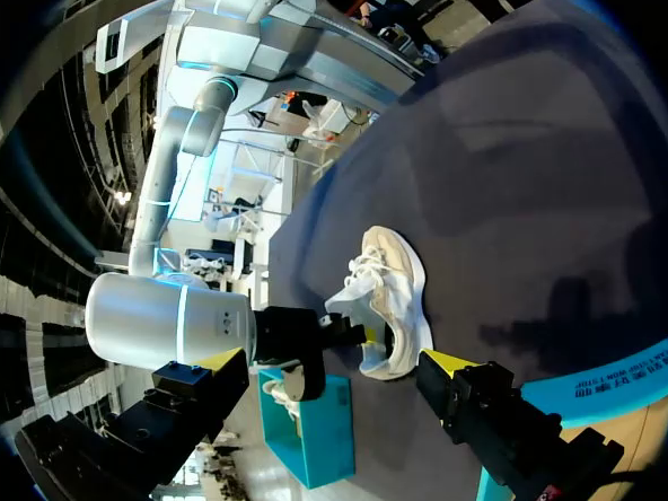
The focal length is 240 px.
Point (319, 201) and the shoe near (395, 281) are 50.0 cm apart.
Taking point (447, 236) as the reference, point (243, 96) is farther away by 28.7 cm.
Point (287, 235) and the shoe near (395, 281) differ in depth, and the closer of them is the shoe near (395, 281).
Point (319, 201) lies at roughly 80.4 cm from the camera.
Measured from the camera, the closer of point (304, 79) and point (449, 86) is point (449, 86).
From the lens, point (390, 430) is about 38.0 cm away.
